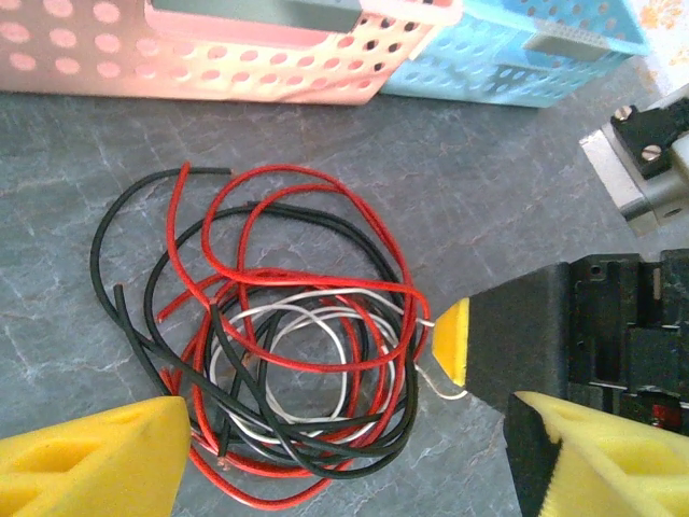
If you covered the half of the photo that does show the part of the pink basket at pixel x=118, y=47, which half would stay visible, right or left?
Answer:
right
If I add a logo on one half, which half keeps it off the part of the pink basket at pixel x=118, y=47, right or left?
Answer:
right
